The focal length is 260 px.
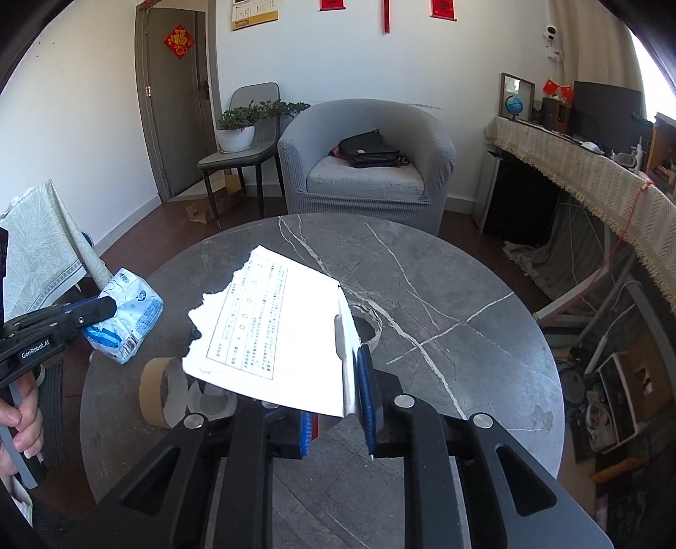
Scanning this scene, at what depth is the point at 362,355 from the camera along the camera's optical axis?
0.105 meters

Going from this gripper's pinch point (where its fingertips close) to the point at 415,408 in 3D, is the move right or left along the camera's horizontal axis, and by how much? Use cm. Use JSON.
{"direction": "right", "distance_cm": 2.3}

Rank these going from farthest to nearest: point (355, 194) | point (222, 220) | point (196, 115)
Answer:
1. point (196, 115)
2. point (222, 220)
3. point (355, 194)

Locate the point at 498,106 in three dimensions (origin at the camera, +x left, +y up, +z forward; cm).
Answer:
(-94.9, 105.3, 103.2)

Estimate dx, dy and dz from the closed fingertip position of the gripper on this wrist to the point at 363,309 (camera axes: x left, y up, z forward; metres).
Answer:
(-0.021, 0.015, 0.093)

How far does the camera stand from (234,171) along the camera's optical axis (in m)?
1.678

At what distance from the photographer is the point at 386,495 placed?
0.395ft

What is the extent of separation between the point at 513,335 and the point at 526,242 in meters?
1.459

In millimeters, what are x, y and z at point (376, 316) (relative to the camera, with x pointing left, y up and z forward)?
(-35, -29, 232)

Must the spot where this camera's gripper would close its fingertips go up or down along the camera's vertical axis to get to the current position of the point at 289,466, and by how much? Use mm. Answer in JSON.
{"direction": "down", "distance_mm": 82}

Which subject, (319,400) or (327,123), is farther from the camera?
(327,123)

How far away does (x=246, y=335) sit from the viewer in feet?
0.275

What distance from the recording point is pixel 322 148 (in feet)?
3.756

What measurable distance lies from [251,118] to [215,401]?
1.369 m

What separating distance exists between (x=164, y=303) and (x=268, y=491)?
0.900 feet

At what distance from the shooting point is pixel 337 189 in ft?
3.238

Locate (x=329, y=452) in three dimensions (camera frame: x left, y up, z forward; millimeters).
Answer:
(5, -110, 145)

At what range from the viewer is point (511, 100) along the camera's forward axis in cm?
92.5

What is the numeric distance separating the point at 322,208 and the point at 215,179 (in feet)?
5.889

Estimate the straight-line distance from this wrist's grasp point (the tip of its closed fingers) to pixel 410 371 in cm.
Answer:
8.9

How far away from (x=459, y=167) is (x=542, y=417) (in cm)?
159.5

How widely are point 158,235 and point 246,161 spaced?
0.899m

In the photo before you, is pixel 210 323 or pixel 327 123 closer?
pixel 210 323

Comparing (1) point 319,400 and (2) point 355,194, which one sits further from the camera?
(2) point 355,194

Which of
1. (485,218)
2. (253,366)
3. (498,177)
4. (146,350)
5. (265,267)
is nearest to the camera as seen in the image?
(253,366)

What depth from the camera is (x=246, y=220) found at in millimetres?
1481

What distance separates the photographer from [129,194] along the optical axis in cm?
154.5
